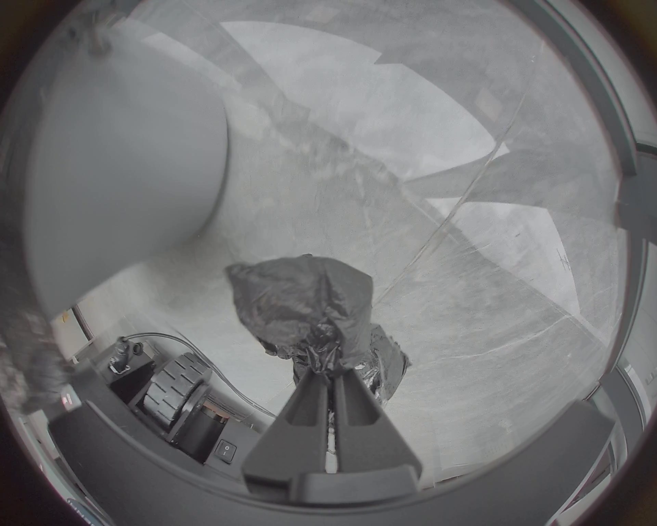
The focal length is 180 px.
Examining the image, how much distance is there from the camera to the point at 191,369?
0.695 feet

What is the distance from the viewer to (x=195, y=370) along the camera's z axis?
0.705ft
